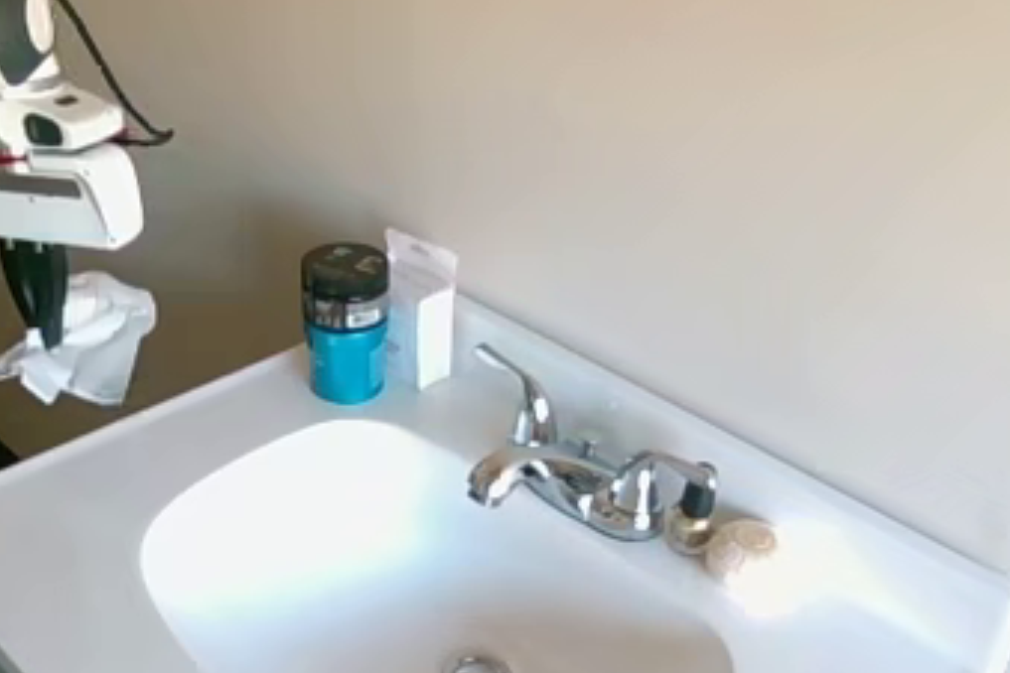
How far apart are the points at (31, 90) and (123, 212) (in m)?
0.107
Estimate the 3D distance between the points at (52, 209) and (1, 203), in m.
0.048
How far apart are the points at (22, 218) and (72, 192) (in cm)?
5.7
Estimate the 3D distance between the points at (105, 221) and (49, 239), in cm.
6.3
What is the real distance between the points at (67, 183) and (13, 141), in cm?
4.7
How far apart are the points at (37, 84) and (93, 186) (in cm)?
8.4
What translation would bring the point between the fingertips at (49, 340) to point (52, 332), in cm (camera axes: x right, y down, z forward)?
0.7, -0.6, -1.4
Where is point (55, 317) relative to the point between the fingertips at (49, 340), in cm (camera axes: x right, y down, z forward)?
1.0, -1.8, -1.6
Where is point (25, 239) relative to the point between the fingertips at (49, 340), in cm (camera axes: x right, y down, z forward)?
-0.2, -7.7, -5.1
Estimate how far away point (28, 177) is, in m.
0.893
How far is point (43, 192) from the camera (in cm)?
89.4
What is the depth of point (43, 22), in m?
0.796
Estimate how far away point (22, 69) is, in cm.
77.4
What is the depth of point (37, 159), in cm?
86.6
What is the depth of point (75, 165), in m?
0.858
